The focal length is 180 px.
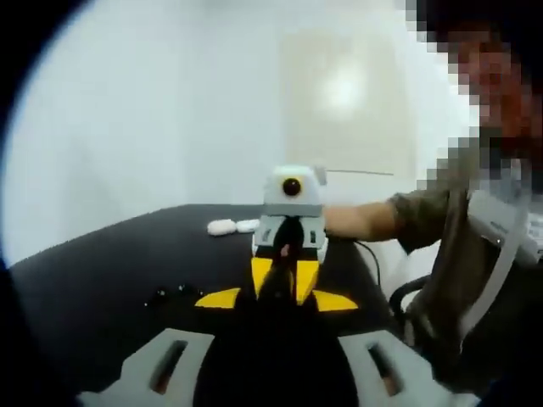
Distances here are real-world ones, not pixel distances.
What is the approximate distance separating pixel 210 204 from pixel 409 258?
3.279ft

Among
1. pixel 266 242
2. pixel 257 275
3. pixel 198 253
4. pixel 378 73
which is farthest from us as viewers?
pixel 378 73

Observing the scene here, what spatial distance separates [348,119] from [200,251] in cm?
71.5

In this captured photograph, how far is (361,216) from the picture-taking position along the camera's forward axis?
326 millimetres

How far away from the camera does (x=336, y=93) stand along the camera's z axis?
624 millimetres

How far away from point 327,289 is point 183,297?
156 millimetres

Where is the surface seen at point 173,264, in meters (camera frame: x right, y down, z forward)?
(-0.149, 0.080, 0.219)

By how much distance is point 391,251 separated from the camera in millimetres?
703

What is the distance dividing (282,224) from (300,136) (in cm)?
56.8

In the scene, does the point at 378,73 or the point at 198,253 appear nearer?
the point at 198,253

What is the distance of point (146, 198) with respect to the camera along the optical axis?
57.8 centimetres

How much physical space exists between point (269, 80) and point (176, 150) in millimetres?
544

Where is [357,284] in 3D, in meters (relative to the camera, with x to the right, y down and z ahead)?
(0.096, 0.089, 0.186)

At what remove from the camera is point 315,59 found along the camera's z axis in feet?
1.96

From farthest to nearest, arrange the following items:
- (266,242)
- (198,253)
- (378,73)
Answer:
(378,73) → (198,253) → (266,242)

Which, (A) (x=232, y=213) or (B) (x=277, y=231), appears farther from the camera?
(A) (x=232, y=213)

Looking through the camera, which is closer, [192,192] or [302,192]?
[302,192]

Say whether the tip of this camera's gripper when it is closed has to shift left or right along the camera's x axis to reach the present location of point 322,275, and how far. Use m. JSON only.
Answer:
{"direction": "right", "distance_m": 0.061}

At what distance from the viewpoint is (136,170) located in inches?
20.11

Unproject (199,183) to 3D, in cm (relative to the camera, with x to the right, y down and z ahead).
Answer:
(-37.4, -12.6, 81.0)

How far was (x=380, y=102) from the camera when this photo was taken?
588 millimetres

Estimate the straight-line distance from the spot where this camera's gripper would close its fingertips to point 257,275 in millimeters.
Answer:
38

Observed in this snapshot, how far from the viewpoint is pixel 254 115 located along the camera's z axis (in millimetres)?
706

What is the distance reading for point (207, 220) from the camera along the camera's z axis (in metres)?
0.49

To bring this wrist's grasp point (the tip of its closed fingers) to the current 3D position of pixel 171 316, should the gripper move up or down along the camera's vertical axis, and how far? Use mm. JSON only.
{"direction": "down", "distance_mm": 47}

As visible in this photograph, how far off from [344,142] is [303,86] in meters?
0.30

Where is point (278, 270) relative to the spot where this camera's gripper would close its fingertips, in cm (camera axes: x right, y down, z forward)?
(0.4, 0.7, 3.7)
